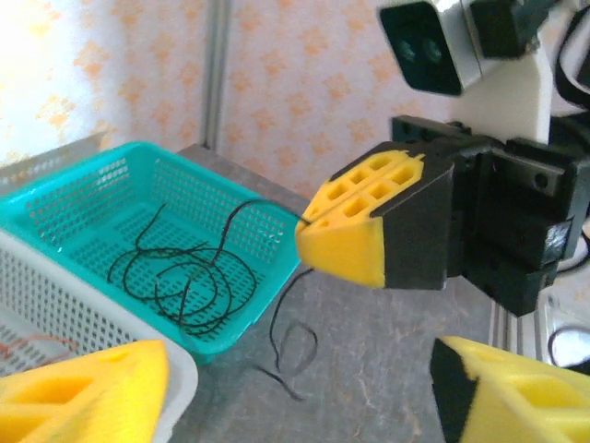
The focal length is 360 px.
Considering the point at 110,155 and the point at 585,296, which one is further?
the point at 585,296

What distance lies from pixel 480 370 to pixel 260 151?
0.806 m

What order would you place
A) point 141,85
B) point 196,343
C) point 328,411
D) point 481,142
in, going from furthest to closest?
point 141,85, point 328,411, point 196,343, point 481,142

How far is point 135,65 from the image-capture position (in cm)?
61.0

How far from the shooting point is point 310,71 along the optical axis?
0.696 metres

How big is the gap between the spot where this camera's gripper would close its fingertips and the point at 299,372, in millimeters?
408

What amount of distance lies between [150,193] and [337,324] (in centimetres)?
38.8

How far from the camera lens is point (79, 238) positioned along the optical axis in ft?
1.798

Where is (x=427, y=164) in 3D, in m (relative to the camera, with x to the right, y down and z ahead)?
(0.056, -0.024, 0.149)

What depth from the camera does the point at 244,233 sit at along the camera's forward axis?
58.5 centimetres

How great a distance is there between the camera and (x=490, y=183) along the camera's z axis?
6.06 inches

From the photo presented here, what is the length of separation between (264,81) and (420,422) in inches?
25.92

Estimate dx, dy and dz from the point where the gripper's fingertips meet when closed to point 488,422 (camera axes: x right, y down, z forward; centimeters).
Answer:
(3.5, 0.2, -2.8)

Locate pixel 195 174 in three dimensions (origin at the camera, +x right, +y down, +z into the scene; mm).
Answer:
(-153, -77, 585)

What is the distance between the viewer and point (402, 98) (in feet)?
2.111

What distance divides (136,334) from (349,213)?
11.42 inches

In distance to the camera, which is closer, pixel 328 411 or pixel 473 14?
pixel 473 14

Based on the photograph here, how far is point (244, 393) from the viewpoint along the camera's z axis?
1.423ft

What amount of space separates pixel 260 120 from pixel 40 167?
0.431 meters

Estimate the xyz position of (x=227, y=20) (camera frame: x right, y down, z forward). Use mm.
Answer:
(-124, -395, 707)

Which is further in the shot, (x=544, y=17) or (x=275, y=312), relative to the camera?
(x=275, y=312)

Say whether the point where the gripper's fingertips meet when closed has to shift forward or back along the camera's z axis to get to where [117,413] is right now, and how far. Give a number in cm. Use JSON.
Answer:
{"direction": "back", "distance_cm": 2.2}

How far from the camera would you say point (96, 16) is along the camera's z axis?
20.23 inches

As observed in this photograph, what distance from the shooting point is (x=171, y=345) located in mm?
348

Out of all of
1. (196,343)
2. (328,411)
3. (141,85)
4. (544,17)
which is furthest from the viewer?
(141,85)

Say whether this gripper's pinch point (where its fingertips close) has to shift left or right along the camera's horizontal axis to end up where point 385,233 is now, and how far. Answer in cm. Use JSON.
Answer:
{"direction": "right", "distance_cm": 3.6}

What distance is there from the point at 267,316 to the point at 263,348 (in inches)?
2.06
